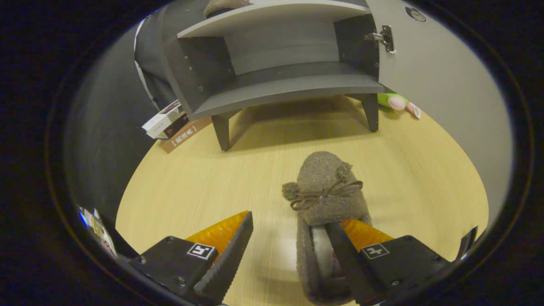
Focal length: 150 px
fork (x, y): Not visible
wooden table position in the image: (x=179, y=190)
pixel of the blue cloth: Blue cloth not visible
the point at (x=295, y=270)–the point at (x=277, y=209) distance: 11 centimeters
